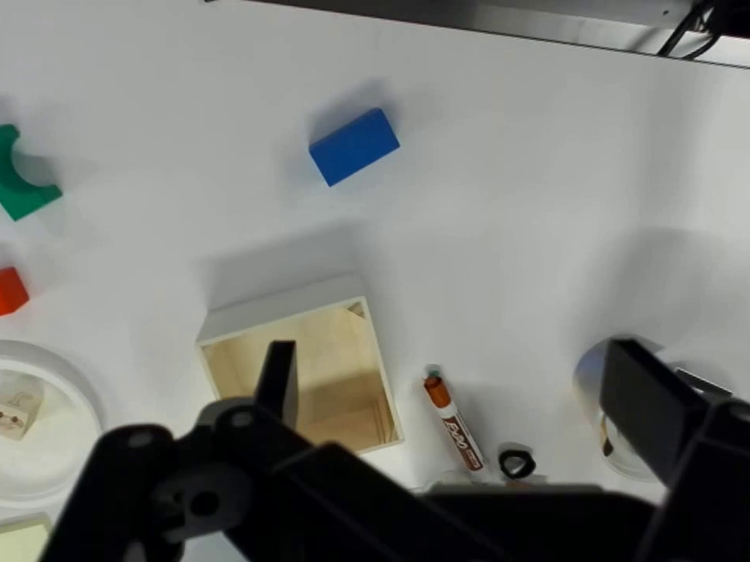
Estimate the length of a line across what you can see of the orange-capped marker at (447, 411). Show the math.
Actual span ≈ 11.4 cm
Endpoints: (426, 368), (477, 472)
Apparent span = √((477 - 426)² + (472 - 368)²) = 116 px
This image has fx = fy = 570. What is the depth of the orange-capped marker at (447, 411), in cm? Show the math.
Depth = focal length · actual span / apparent span = 570 · 11.4 / 116 = 56.0 cm
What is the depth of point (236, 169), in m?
0.44
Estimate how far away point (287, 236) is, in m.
0.47
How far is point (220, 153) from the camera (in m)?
0.44
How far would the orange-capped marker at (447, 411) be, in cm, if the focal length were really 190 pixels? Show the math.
Depth = focal length · actual span / apparent span = 190 · 11.4 / 116 = 18.7 cm
